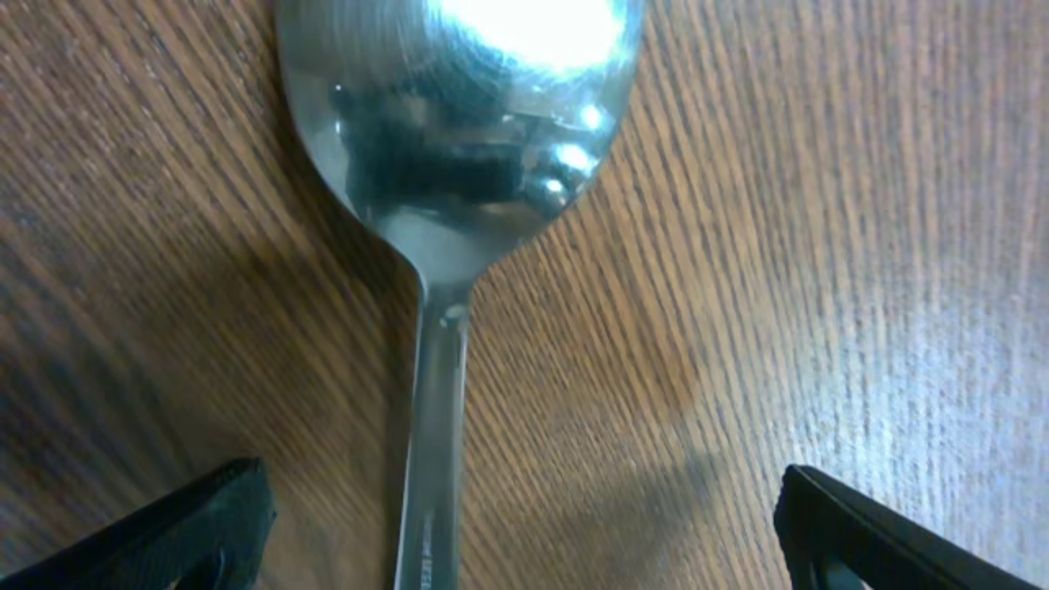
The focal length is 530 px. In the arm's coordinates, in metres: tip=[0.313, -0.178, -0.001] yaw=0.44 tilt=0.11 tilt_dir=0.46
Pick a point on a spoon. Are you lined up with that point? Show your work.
Spoon: pixel (456, 95)
Where the gripper would land: (513, 453)
Gap right in the picture ≈ -0.008 m
Gap up in the picture ≈ 0.067 m
Picture right, in the arm's axes = (cos(yaw), sin(yaw)) = (cos(0.44), sin(0.44)) = (0.905, 0.426)
Picture up, in the arm's axes = (-sin(yaw), cos(yaw)) = (-0.426, 0.905)
Move = gap right · picture right + gap up · picture up = -0.008 · (0.905, 0.426) + 0.067 · (-0.426, 0.905) = (-0.036, 0.057) m
Target = tip + move = (0.313, -0.178) + (-0.036, 0.057) = (0.277, -0.121) m
Length of the move = √((-0.036)² + 0.057²) = 0.067 m
Lined up (within 0.02 m)? 0.067 ≥ 0.02, so no
